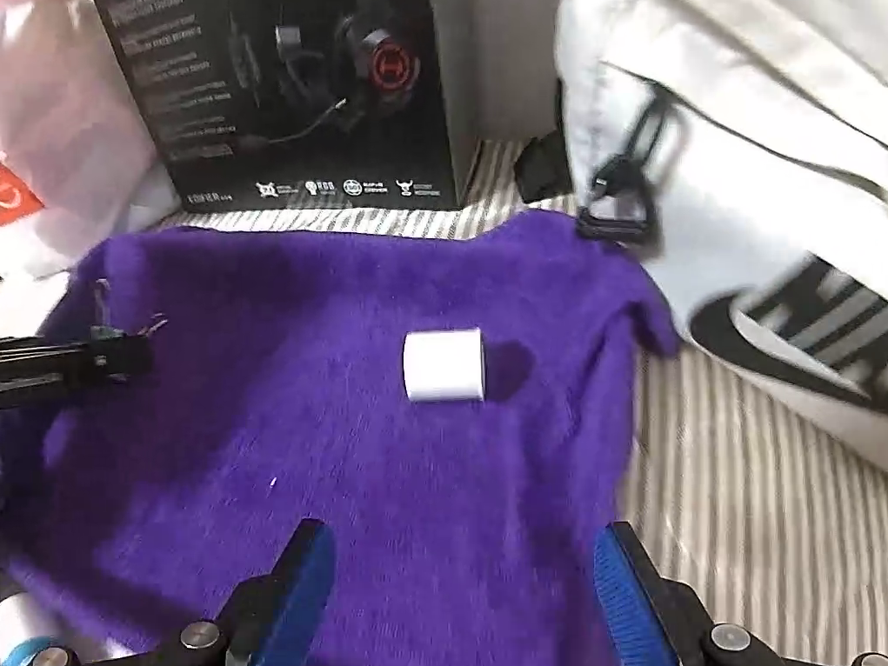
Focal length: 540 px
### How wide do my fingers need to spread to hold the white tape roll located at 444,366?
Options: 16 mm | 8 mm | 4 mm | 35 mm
35 mm

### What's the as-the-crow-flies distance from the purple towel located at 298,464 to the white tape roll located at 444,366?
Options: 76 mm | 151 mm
76 mm

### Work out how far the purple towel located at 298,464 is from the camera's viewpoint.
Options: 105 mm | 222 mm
222 mm

